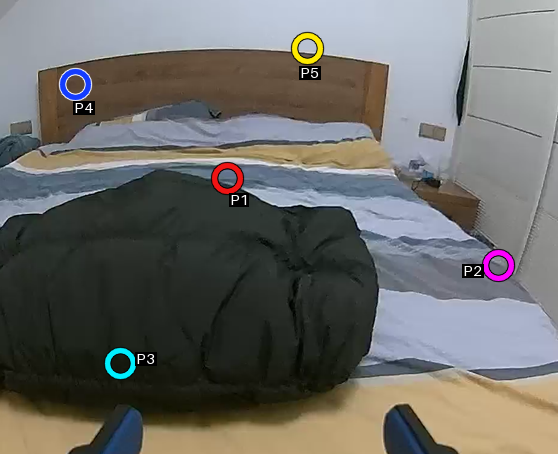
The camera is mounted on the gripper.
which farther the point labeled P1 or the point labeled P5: the point labeled P5
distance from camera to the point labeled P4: 1.7 metres
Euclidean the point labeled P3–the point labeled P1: 0.9 metres
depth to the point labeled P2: 0.7 metres
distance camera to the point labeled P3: 0.3 metres
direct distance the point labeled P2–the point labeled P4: 2.0 metres
